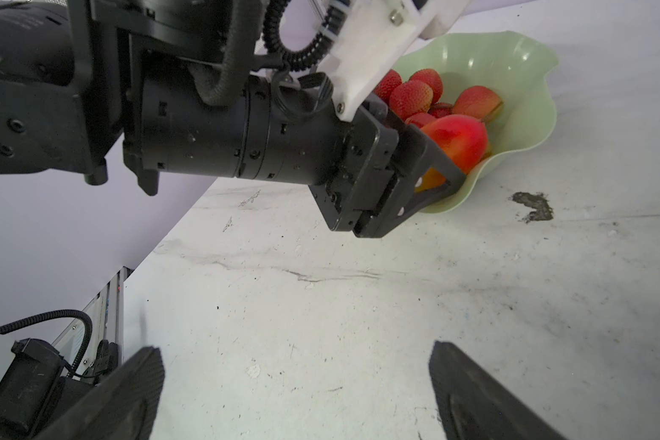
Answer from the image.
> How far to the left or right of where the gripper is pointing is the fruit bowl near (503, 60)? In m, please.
right 0.196
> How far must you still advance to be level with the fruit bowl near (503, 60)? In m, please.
0.223
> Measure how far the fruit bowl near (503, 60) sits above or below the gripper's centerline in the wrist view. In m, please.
up 0.072
